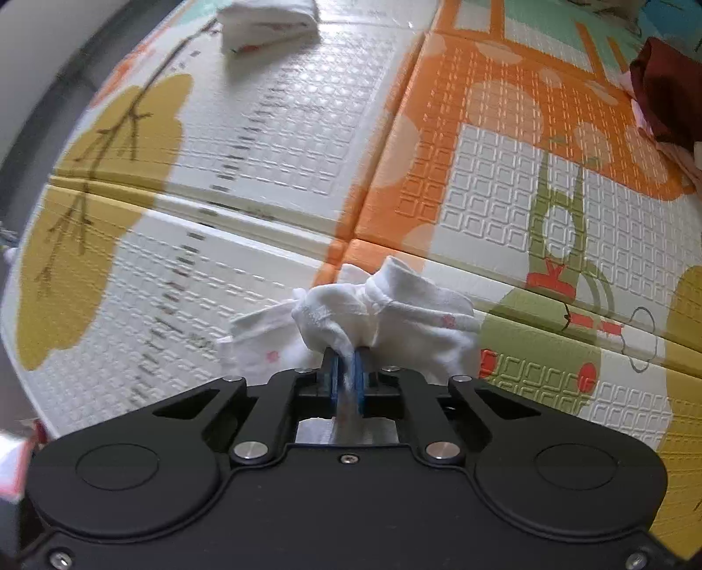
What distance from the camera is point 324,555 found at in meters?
0.033

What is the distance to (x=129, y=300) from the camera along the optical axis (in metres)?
0.247

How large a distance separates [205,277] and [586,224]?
310mm

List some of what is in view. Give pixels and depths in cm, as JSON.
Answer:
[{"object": "folded white garment", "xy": [267, 24], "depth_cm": 29.2}]

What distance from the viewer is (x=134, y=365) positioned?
231mm

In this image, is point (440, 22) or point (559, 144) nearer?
point (559, 144)

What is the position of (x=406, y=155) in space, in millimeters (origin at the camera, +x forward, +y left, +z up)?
(246, -45, 100)

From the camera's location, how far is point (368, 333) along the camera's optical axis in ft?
0.444

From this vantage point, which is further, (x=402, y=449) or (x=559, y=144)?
(x=559, y=144)

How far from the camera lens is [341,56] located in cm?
28.9

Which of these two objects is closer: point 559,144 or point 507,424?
point 507,424

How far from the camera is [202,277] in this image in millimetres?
242

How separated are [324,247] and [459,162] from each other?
12.6 centimetres

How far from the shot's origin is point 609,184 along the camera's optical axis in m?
0.219

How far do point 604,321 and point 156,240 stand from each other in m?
0.380

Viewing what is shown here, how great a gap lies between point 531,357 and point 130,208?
0.381m

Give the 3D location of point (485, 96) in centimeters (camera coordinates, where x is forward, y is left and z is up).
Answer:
(25.5, -12.8, 17.4)

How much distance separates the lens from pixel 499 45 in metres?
0.285
